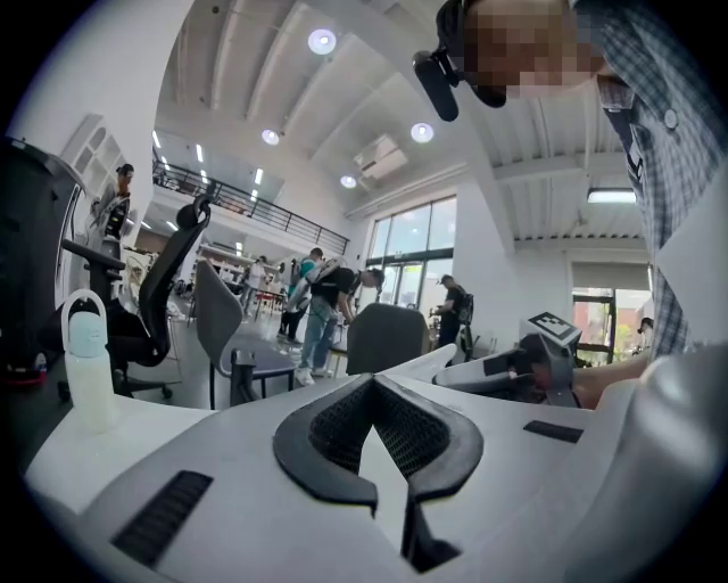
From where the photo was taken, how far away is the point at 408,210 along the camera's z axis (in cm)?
525.4

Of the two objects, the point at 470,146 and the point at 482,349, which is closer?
the point at 470,146

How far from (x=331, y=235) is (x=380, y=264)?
76.41 inches

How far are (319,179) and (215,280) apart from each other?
599.5 cm

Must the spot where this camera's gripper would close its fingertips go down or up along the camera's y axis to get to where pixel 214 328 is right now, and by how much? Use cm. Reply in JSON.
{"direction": "down", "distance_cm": 8.3}

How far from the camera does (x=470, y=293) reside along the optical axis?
321.9 centimetres

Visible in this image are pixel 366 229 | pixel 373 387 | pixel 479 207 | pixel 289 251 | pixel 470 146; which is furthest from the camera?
pixel 366 229

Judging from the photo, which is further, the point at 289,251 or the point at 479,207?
the point at 289,251

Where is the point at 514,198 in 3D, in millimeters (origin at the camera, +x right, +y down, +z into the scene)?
(2041, -1261, 1795)

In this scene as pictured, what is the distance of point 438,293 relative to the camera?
4135 millimetres

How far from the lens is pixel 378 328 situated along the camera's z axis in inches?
32.46

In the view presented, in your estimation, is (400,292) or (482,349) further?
(400,292)

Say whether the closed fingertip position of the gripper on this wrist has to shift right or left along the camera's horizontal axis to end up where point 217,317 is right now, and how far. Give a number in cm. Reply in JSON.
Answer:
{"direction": "left", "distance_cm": 52.6}

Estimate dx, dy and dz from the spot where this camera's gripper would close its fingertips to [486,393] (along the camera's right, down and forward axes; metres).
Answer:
(0.109, 0.050, 0.026)

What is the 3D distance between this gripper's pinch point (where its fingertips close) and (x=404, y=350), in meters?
0.761

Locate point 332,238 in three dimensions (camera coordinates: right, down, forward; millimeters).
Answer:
(-1190, -1726, 5657)

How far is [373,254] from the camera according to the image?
5.844 metres

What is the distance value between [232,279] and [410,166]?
20.134 feet

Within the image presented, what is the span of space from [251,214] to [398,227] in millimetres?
4535

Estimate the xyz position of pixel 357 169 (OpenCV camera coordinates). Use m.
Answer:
(-0.329, -3.941, 4.971)

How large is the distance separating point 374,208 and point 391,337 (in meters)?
5.572

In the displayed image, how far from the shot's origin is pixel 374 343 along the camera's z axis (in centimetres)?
82.6

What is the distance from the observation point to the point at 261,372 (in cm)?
62.1

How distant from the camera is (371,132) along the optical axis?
3.689 metres

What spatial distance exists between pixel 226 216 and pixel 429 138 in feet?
17.927

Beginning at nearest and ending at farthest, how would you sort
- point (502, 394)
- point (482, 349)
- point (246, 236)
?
1. point (502, 394)
2. point (482, 349)
3. point (246, 236)

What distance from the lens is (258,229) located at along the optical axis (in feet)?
13.943
